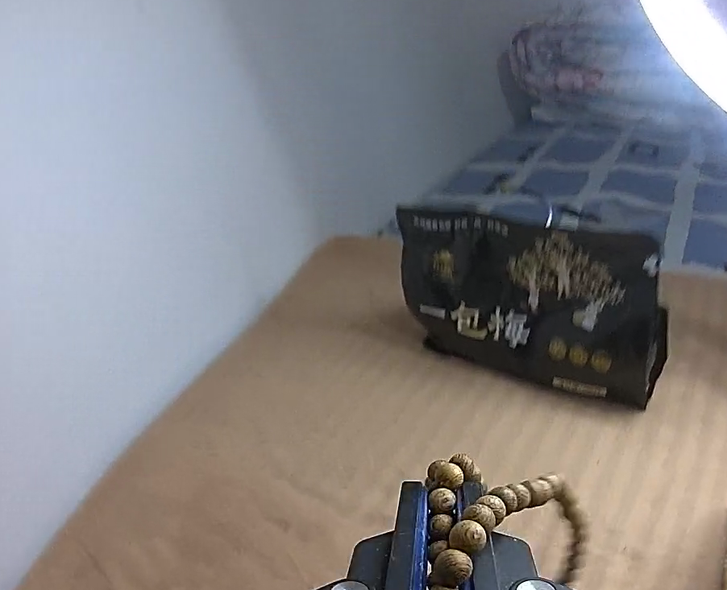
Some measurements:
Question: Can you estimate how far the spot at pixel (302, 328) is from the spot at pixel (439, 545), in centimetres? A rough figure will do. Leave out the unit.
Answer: 50

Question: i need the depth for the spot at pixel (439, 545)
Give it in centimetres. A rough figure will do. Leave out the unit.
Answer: 9

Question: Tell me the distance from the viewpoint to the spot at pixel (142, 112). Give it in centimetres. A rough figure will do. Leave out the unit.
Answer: 49

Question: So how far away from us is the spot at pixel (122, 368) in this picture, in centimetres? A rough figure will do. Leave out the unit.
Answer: 51

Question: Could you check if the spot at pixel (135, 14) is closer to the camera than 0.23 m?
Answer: no

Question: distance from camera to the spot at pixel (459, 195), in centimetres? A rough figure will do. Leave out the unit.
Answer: 83

